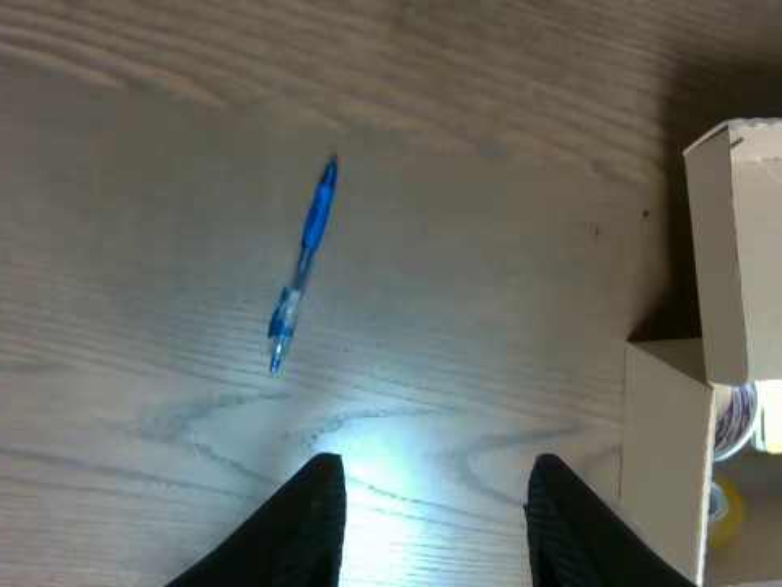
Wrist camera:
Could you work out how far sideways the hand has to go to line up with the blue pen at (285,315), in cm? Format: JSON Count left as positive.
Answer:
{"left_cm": 10}
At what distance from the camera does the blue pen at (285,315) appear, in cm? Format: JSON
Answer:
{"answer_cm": 35}
